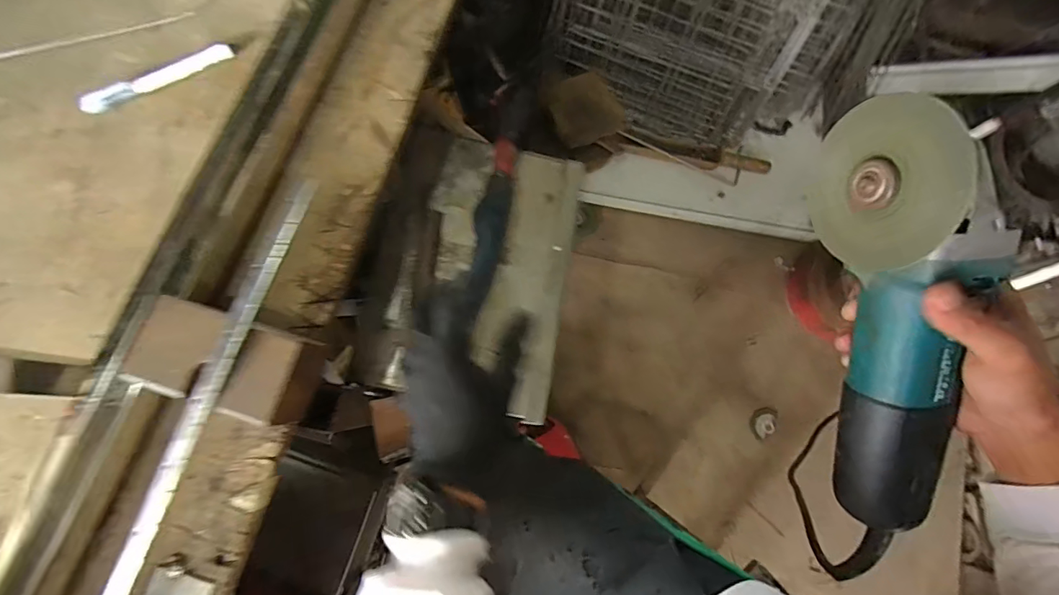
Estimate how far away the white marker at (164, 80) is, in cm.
44.3
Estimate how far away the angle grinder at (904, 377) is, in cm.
32.4
